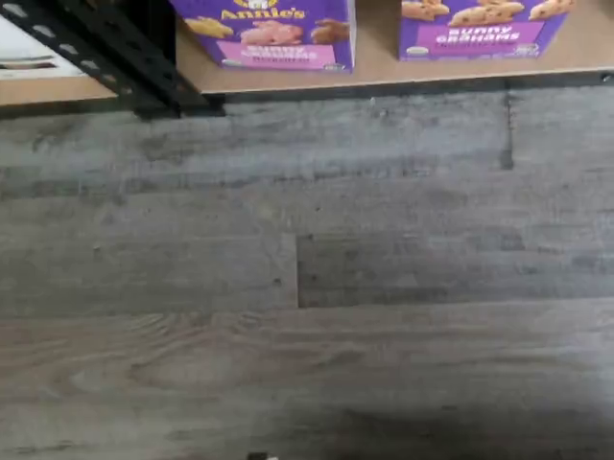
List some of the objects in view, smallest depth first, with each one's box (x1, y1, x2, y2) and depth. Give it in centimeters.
purple cracker box: [171, 0, 356, 72], 49.4 cm
purple cracker box: [399, 0, 576, 61], 50.9 cm

